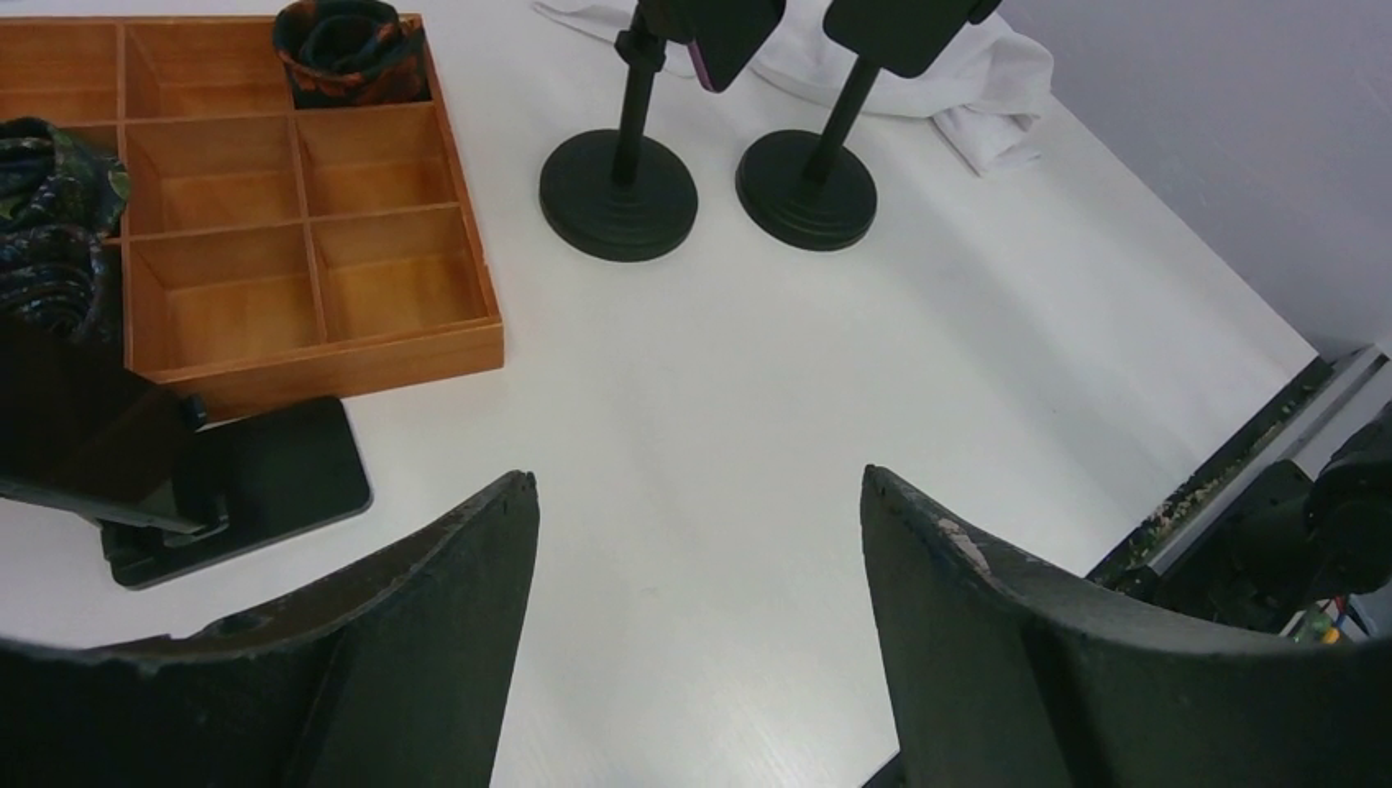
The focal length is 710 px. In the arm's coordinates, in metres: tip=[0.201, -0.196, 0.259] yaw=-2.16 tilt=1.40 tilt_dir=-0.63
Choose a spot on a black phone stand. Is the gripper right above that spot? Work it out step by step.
Black phone stand: pixel (616, 181)
Spot straight below the gripper: (600, 668)
Error right in the image: about -0.011 m (as if seen from straight overhead; perspective puts the point's pixel right of the landing spot)
Error up in the image: about 0.311 m
Image right, in the arm's axes = (cos(yaw), sin(yaw)) = (cos(-2.16), sin(-2.16)) = (-0.556, -0.831)
Image up, in the arm's axes = (-sin(yaw), cos(yaw)) = (0.831, -0.556)
Move = error right * image right + error up * image up = -0.011 * (-0.556, -0.831) + 0.311 * (0.831, -0.556) = (0.265, -0.164) m
Target = tip + move = (0.201, -0.196) + (0.265, -0.164) = (0.466, -0.360) m
Distance to move = sqrt(0.265^2 + (-0.164)^2) = 0.312 m
Lined up (within 0.02 m)? 0.312 >= 0.02, so no
